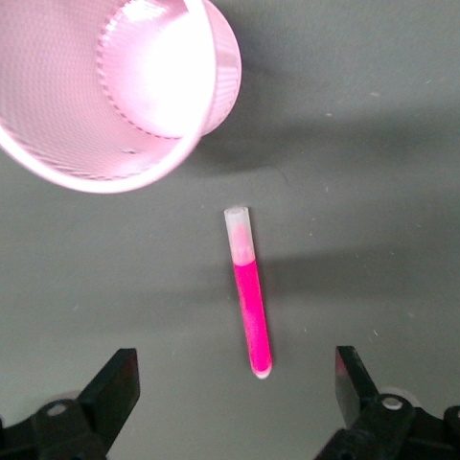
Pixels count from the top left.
Q: Taking error as where the robot ended minus where it should be, in image x increasing rightward: if it should be at the pink cup seen at (100,93) but ended at the pink marker seen at (236,216), is the error positive or negative?
A: positive
Q: For 'the gripper does not have the pink cup seen at (100,93) on its ___ side' to be accurate in the camera view, which word goes in the blank, right or left?
A: right
Q: Trimming the picture strip by strip from its bottom, does the pink cup seen at (100,93) survive longer than the pink marker seen at (236,216)?
A: yes
